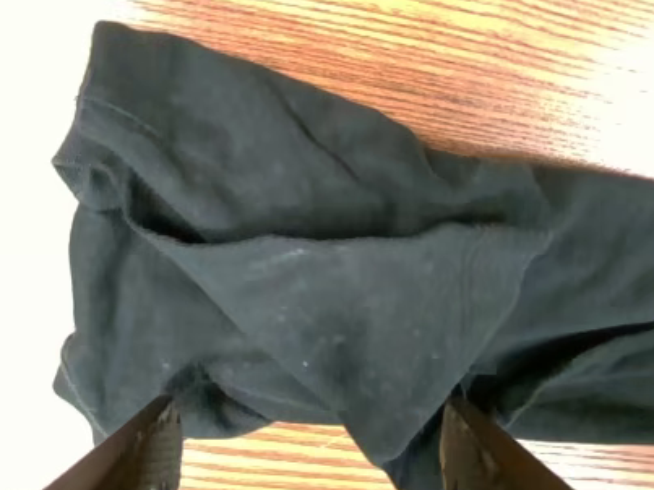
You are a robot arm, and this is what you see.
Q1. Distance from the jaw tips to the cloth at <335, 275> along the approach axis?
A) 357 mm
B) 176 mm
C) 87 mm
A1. C

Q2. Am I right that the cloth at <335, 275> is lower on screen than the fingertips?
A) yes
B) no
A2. B

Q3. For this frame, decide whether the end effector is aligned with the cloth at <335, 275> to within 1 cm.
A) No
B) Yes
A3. A

